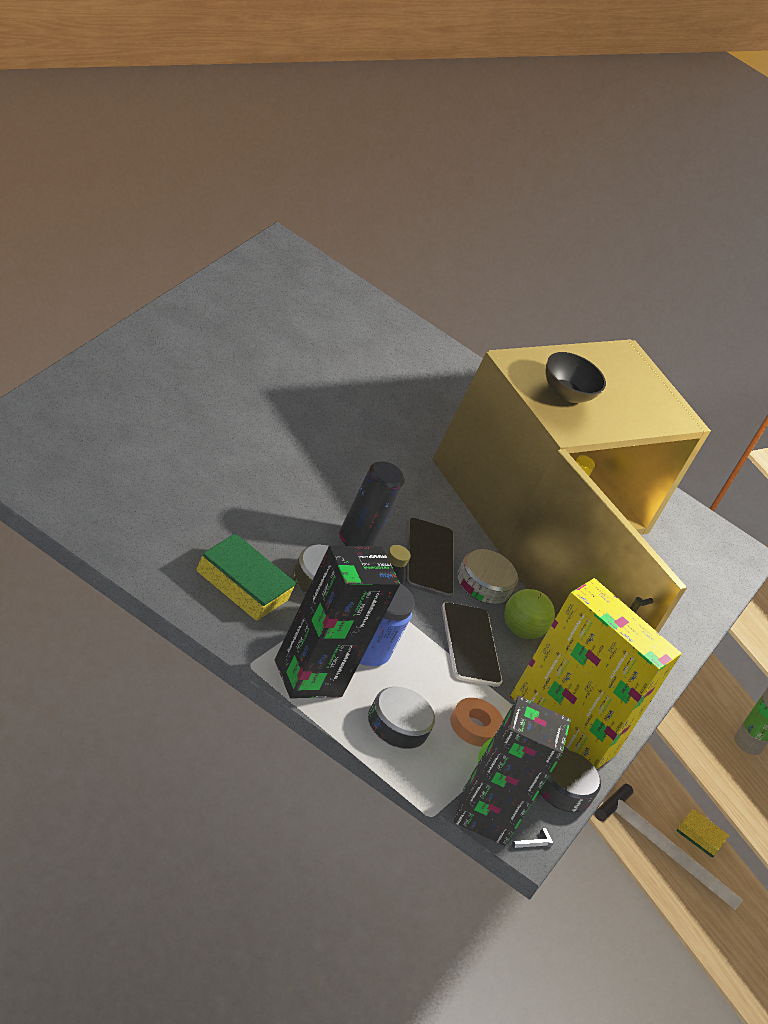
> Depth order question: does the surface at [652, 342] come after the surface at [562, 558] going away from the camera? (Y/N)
Y
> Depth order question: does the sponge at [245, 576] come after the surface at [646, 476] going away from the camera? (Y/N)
N
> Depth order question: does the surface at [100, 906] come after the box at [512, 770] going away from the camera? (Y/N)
Y
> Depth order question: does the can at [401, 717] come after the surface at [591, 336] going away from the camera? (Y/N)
N
